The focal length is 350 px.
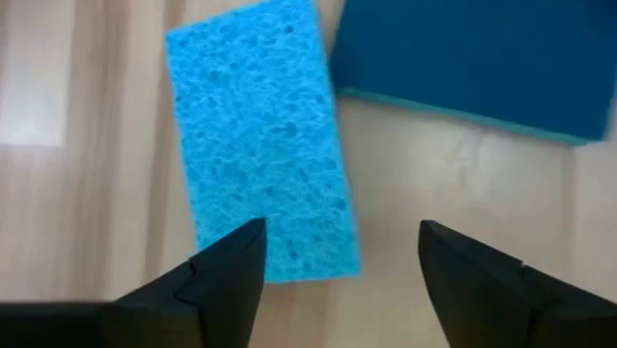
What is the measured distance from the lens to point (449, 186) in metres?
0.14

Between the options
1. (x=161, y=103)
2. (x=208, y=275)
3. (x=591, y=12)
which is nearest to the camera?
(x=208, y=275)

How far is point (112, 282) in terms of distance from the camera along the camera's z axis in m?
0.16

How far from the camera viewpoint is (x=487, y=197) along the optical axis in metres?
0.14

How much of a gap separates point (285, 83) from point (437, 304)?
0.09m

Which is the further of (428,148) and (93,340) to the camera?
(428,148)

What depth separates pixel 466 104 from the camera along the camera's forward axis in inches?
5.10

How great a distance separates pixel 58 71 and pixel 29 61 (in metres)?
0.02

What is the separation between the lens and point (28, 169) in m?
0.16

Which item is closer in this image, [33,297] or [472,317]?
[472,317]

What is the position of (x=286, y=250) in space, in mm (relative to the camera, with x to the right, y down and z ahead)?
(-8, 28, 129)

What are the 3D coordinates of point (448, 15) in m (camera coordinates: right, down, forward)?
(0.053, -0.059, 0.131)

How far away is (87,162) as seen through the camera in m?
0.16

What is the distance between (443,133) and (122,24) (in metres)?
0.15

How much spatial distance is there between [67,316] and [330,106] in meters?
0.10

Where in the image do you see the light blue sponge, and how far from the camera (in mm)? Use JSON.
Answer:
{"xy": [259, 188], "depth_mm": 131}

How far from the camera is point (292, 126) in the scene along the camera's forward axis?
128mm

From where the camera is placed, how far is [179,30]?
0.14 m
